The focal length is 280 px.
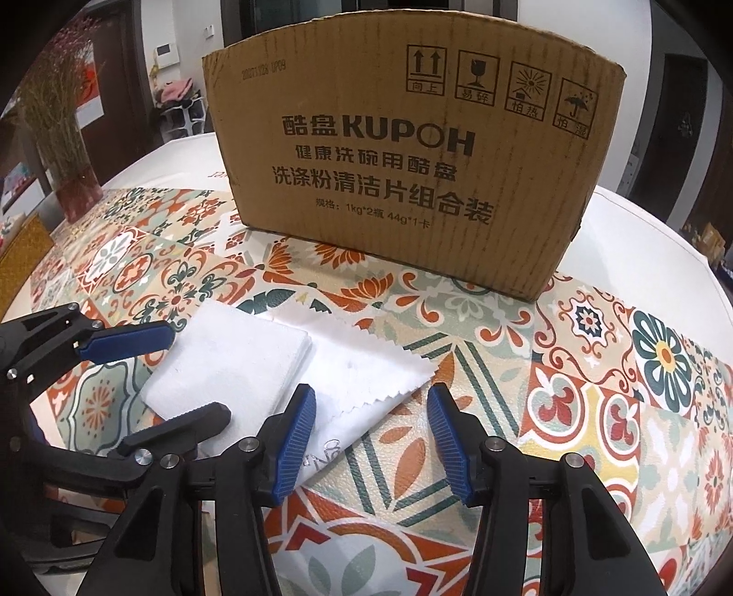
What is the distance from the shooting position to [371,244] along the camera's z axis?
17.5 centimetres

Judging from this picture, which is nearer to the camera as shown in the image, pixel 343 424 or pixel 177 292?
pixel 343 424

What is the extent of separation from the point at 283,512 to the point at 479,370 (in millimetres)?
112

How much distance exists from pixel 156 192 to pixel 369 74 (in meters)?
0.401

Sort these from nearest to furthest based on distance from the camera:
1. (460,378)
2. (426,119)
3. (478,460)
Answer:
(478,460) < (426,119) < (460,378)

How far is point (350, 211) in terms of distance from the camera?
159 millimetres

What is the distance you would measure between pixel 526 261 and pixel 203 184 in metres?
0.368

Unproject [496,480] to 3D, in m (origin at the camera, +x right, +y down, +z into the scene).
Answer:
(0.034, 0.044, 0.061)

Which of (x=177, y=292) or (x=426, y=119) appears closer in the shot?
(x=426, y=119)

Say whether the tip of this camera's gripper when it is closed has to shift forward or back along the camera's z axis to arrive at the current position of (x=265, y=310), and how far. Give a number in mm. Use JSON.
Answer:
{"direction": "forward", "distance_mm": 29}

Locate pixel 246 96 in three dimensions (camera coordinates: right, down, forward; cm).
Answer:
(-7.1, -12.6, 11.4)

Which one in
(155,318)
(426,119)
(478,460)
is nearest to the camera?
(478,460)

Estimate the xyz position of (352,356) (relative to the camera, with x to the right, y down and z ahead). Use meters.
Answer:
(-0.009, 0.020, 0.137)

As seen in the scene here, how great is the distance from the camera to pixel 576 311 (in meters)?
0.155

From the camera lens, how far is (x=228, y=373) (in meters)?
0.130

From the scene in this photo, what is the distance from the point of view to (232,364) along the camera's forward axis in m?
0.133

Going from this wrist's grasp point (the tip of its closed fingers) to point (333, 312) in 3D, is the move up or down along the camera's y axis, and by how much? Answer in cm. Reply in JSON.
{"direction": "up", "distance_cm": 3.8}

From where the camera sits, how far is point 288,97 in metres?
0.110

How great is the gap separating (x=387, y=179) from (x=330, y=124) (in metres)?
0.042

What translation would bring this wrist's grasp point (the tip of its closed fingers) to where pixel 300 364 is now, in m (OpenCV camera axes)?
(-0.036, -0.013, 0.005)

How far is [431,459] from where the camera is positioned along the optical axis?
0.350ft

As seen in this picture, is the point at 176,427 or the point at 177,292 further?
the point at 177,292

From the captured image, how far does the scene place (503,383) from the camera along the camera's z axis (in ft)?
0.418

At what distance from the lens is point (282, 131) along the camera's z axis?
0.420 ft

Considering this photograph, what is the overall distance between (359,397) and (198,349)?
0.094 metres

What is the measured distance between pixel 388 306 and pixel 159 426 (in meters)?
0.129

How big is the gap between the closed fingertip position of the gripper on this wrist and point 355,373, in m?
0.013
